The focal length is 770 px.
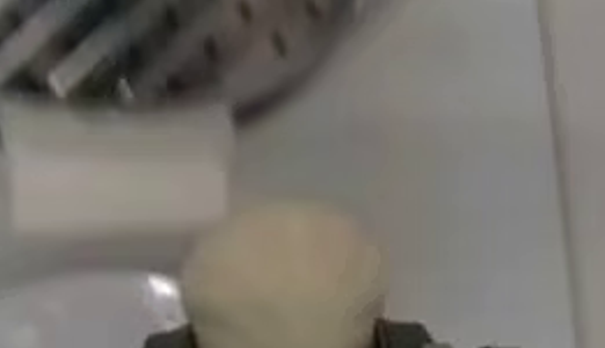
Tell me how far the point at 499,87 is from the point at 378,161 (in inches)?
4.55

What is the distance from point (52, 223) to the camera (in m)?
0.287

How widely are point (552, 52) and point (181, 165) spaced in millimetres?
388

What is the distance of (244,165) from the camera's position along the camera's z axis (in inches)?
19.89

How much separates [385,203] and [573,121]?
0.545ft

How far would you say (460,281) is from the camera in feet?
1.778

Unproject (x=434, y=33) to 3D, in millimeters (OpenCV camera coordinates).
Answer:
(96, -103, 567)

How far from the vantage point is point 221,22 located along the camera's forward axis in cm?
35.6

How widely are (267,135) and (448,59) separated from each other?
0.152 meters

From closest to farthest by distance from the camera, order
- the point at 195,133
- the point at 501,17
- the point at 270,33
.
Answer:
the point at 195,133 < the point at 270,33 < the point at 501,17

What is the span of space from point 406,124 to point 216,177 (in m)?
0.271

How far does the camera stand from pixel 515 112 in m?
0.579

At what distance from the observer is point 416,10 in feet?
1.855

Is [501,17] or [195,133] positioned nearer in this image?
[195,133]

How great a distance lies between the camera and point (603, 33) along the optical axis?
60.8 centimetres

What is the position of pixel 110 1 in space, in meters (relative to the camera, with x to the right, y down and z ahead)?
(-0.088, -0.079, 0.343)

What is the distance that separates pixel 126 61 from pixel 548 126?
359 mm

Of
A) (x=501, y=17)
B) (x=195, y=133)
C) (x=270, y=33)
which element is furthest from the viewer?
(x=501, y=17)

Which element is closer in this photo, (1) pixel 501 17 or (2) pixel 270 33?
(2) pixel 270 33

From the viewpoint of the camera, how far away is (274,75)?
29.0cm

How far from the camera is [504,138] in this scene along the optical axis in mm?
572

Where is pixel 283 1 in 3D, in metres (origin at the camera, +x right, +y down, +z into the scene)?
(-0.010, -0.083, 0.365)
